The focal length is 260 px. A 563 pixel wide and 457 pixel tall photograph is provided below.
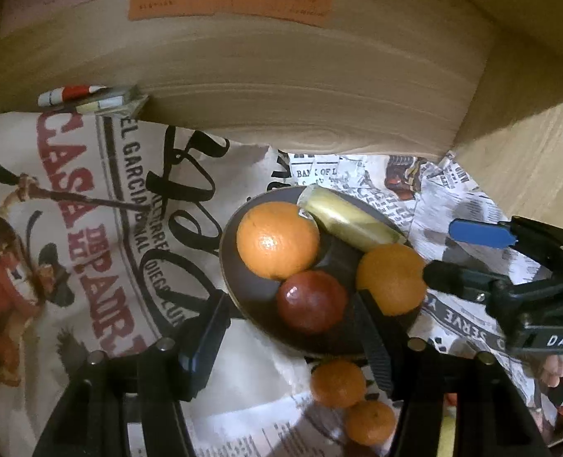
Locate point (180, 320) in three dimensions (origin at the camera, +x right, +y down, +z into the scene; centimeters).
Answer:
(-7.9, 7.1, 17.9)

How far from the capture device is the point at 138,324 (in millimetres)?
165

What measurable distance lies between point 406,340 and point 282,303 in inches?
4.07

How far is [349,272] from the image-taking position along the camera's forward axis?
23.3cm

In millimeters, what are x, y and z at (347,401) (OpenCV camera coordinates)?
(41, 110, 131)

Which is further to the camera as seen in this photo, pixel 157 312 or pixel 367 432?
pixel 157 312

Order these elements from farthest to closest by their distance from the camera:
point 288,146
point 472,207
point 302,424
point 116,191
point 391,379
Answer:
1. point 472,207
2. point 288,146
3. point 116,191
4. point 302,424
5. point 391,379

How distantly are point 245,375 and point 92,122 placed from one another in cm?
20.2

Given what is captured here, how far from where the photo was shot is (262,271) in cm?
18.8

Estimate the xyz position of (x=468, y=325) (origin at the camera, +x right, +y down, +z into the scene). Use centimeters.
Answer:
(20.0, 10.5, 20.4)

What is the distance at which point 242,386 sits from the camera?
152 millimetres

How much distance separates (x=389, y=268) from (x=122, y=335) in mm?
215

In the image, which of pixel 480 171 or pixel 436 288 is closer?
pixel 436 288

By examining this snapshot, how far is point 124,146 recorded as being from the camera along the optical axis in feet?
0.478

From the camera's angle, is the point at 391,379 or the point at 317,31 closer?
the point at 391,379

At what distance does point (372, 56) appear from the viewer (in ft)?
0.816

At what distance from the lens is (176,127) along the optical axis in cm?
17.0

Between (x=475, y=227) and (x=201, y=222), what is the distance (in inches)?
9.76

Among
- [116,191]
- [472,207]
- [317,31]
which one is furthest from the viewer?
[472,207]

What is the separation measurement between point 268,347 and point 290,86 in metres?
0.267

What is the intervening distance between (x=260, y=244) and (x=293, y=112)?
7.38 inches

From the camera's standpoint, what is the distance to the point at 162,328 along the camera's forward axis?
0.556 feet

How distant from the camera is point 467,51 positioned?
0.801 ft
